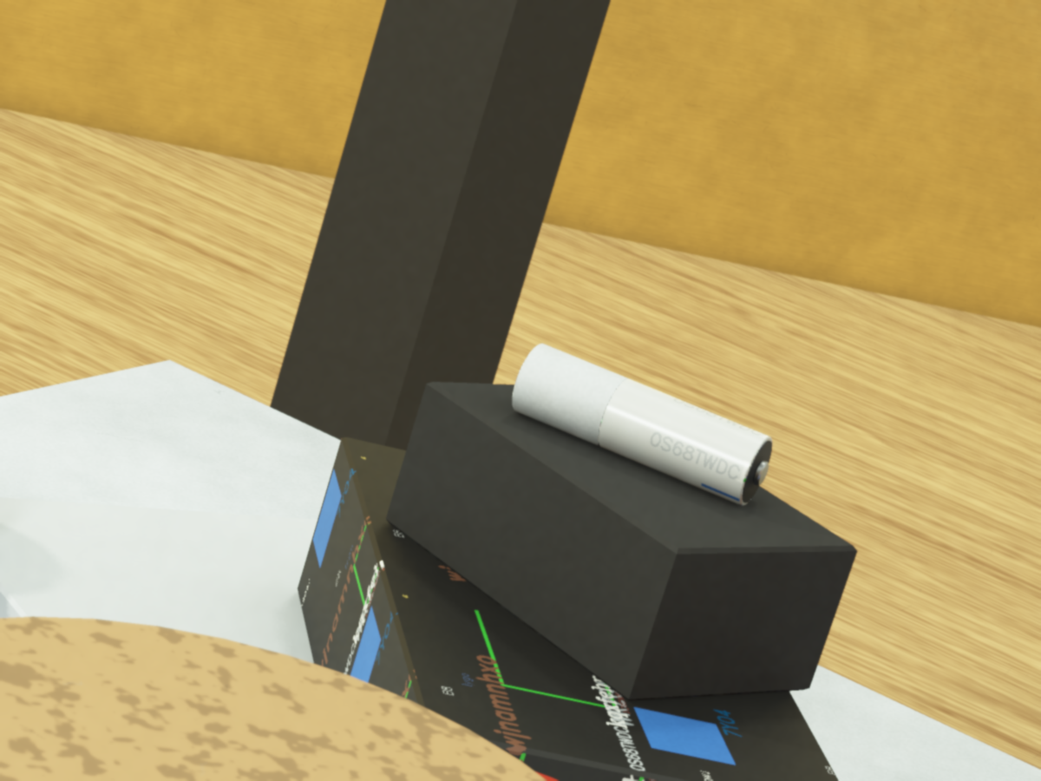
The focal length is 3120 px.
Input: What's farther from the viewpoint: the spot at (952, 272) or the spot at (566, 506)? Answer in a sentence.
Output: I think the spot at (952, 272).
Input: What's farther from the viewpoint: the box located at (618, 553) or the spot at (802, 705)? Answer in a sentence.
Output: I think the spot at (802, 705).
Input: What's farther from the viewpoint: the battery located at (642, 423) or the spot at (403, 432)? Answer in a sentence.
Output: I think the spot at (403, 432).
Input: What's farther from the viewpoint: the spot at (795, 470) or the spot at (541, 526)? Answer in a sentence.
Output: I think the spot at (795, 470).
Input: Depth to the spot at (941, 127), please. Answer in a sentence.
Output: That's 399.2 centimetres.
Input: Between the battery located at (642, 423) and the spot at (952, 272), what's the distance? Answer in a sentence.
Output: The distance is about 352.3 centimetres.
